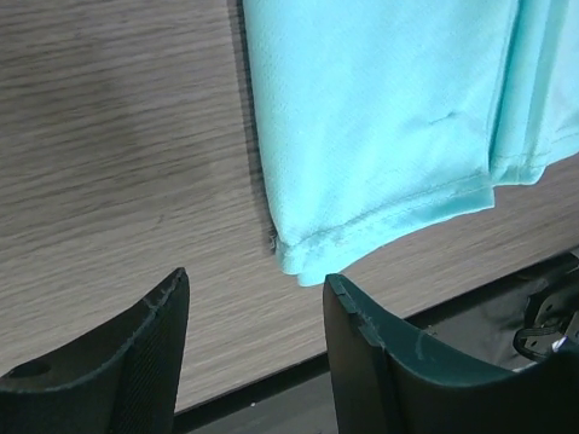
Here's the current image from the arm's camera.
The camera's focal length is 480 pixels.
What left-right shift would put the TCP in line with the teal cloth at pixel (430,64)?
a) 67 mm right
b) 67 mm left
a)
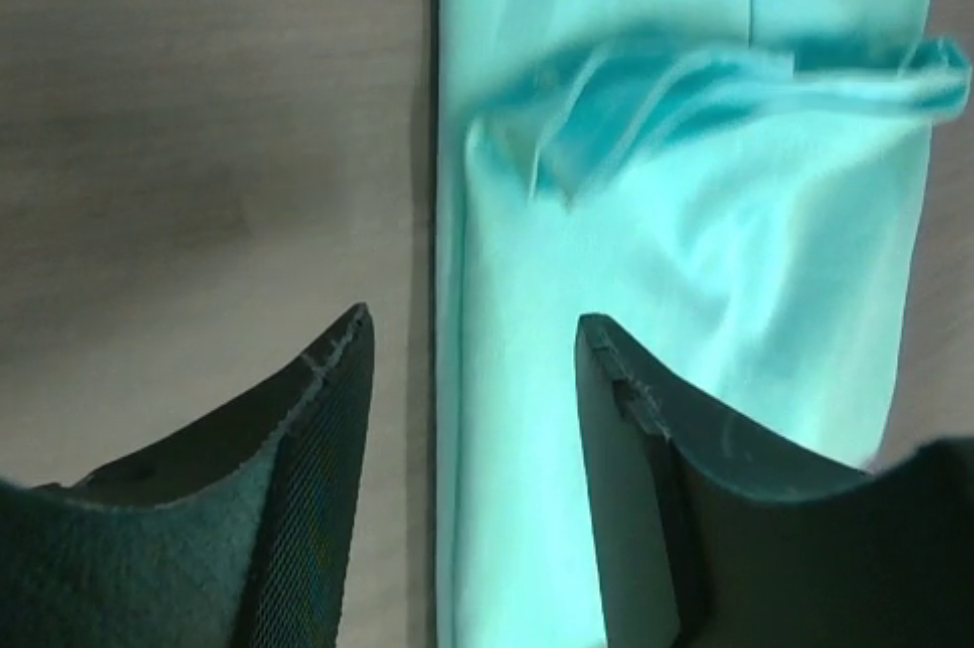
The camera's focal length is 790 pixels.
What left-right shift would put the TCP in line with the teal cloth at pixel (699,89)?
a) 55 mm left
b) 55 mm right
b)
